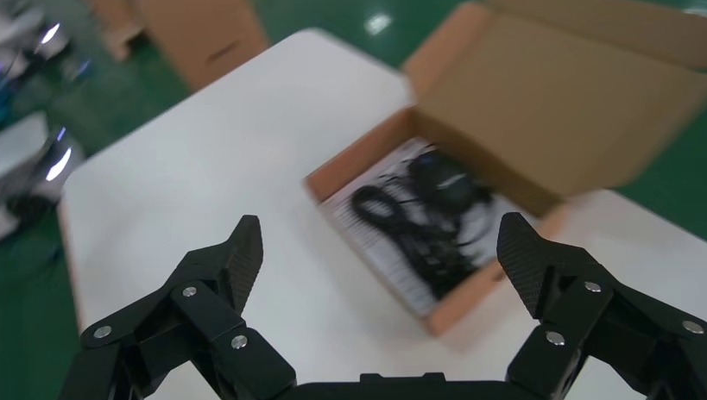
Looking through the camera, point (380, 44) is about 186 centimetres away.
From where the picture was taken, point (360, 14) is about 206 centimetres away.
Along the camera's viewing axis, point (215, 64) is 109 centimetres out.
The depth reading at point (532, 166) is 39 centimetres.
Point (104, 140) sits 206 centimetres from the camera.
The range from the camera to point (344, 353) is 39 centimetres.
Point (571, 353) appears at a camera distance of 7 centimetres.
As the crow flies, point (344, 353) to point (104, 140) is 219 centimetres.
